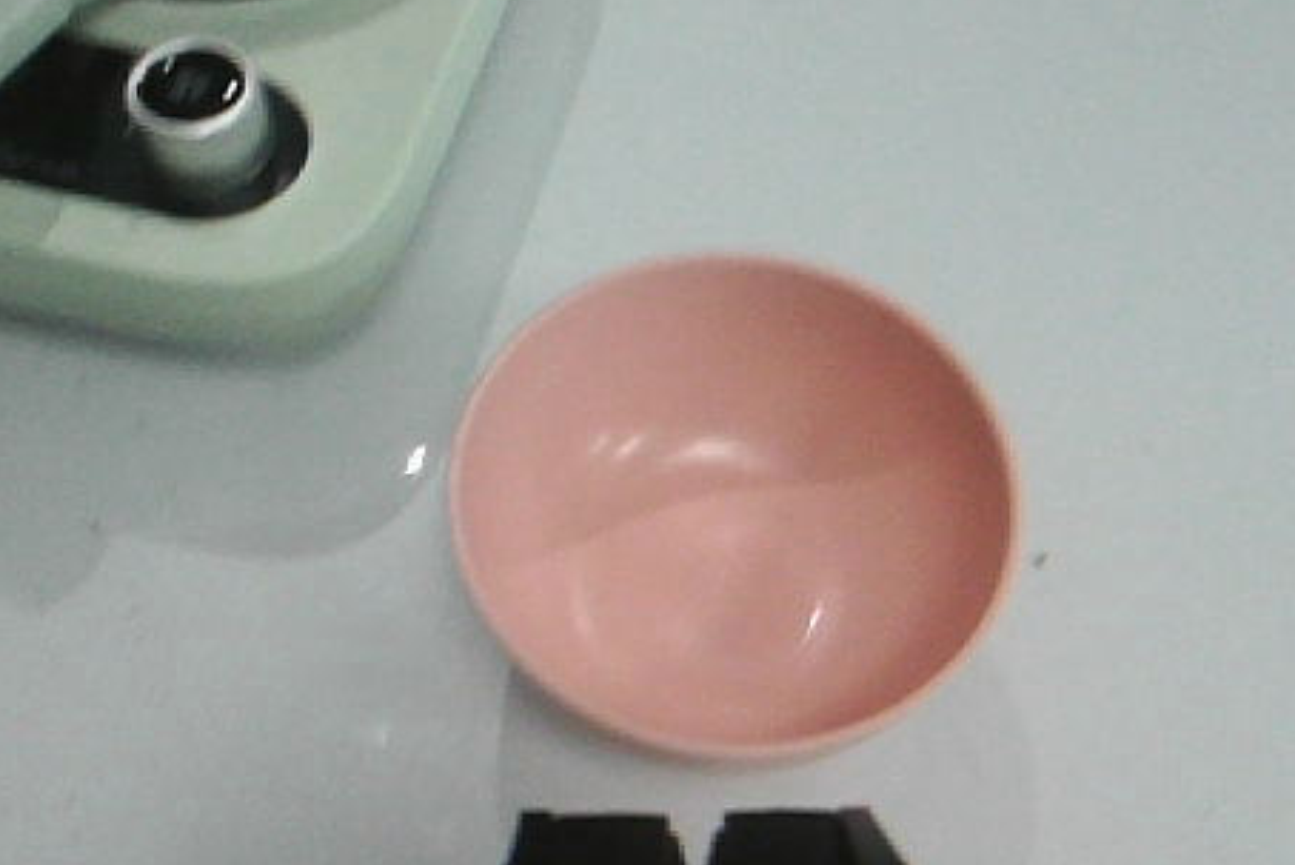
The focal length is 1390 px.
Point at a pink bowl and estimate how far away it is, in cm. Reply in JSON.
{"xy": [731, 478], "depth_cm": 36.6}
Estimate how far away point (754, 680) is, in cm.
34.3
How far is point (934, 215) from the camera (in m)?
0.442
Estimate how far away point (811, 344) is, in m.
0.353
